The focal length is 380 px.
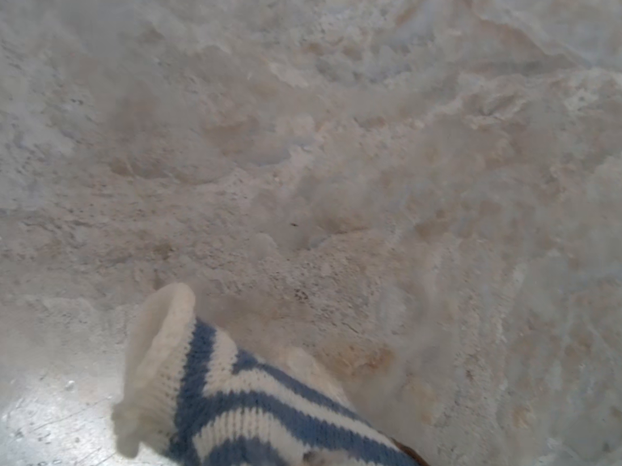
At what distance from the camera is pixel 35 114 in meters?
0.139

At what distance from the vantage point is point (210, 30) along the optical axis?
157 mm

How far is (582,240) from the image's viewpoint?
0.667ft

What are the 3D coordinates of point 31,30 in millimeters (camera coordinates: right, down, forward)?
(-106, -71, 140)

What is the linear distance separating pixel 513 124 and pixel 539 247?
2.24 inches

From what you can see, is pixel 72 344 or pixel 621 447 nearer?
pixel 72 344

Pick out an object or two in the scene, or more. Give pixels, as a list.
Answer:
- striped sweater (270,411)

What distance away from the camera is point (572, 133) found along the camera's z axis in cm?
20.2

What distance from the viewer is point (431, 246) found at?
18.1cm

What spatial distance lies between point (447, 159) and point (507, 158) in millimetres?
31

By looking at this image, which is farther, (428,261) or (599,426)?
(599,426)

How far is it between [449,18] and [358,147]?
70 mm

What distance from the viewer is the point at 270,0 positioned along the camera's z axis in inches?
6.45

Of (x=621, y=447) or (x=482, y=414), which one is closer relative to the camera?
(x=482, y=414)

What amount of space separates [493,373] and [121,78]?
20.6cm

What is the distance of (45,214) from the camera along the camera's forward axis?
139mm

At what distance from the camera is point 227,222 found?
0.157 meters

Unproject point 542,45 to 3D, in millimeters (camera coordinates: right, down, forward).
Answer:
(108, -82, 198)
